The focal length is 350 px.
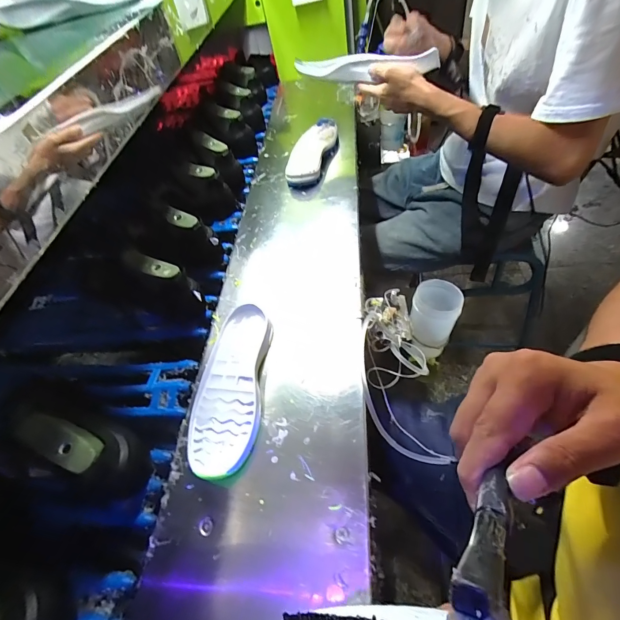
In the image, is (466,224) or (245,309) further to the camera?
(466,224)

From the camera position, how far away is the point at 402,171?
881 mm

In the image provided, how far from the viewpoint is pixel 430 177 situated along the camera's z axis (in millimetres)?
853

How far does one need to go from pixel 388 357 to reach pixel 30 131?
938mm

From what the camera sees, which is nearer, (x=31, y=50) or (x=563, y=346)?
(x=31, y=50)

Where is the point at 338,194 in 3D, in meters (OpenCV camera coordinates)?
(0.060, -0.238, 0.717)

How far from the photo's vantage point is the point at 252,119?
0.994 meters

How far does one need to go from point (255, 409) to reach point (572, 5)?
2.072ft

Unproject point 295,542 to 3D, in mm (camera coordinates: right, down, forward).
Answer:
(-15, 242, 361)

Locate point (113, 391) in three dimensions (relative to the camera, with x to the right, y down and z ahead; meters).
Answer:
(-0.317, 0.132, 0.561)

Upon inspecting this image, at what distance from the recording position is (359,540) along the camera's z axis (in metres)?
0.351

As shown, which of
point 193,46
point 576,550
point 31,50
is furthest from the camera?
point 193,46

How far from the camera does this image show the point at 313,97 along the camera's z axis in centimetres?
103.8

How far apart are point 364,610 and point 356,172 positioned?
29.26 inches

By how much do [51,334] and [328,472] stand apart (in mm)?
593

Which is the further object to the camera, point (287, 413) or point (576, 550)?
point (287, 413)

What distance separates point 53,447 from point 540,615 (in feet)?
1.674

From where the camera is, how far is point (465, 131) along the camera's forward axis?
55.3 centimetres

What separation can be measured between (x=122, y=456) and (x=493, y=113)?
0.717 m

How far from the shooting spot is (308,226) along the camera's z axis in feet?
2.282

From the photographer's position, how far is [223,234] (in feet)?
2.478

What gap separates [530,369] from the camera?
202mm

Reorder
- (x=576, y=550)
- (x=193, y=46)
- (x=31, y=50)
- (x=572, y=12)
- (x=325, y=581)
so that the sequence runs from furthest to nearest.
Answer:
(x=193, y=46) → (x=31, y=50) → (x=572, y=12) → (x=325, y=581) → (x=576, y=550)
